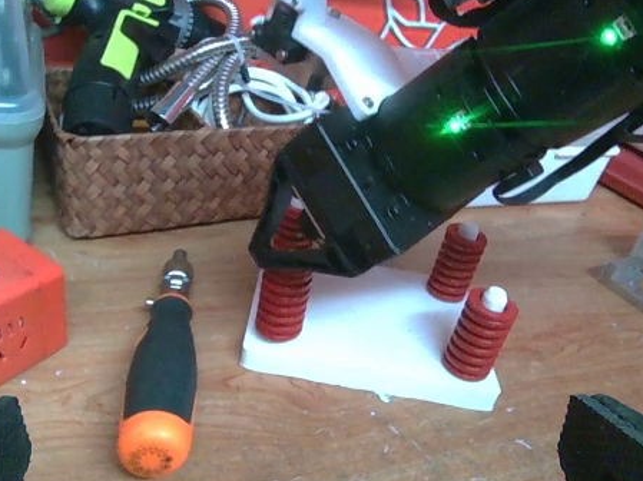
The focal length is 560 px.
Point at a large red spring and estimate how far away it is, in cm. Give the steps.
Pixel: (487, 319)
Endpoints: (459, 377), (501, 287)
Span in the image = sqrt((501 - 459)**2 + (377 - 287)**2) = 99 px
Physical span ~ 6.1 cm
Distance from the camera = focal length * physical span / span in the image = 560 * 6.1 / 99 = 34.5 cm
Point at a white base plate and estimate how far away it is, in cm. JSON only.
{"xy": [375, 334], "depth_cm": 36.5}
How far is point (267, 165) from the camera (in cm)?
46.5
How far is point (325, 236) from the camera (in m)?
0.245
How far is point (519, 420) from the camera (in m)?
0.340
